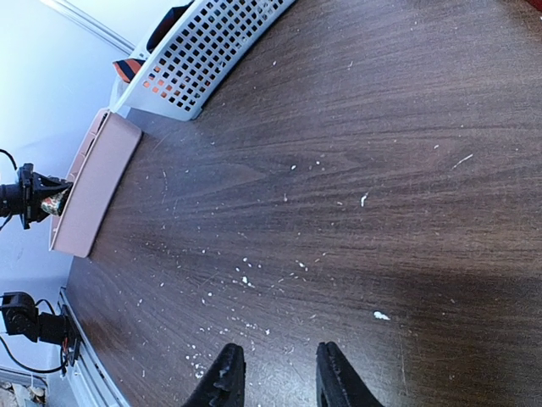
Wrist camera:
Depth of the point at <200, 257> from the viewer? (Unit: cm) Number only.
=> 25.0
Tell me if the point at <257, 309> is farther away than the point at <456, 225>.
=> yes
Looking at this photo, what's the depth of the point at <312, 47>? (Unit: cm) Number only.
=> 26.3
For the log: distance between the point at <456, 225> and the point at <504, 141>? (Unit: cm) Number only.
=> 5.6
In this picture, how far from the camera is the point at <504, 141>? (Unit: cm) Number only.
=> 12.0
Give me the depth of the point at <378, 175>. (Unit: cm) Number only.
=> 16.7
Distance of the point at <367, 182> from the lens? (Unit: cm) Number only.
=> 17.1
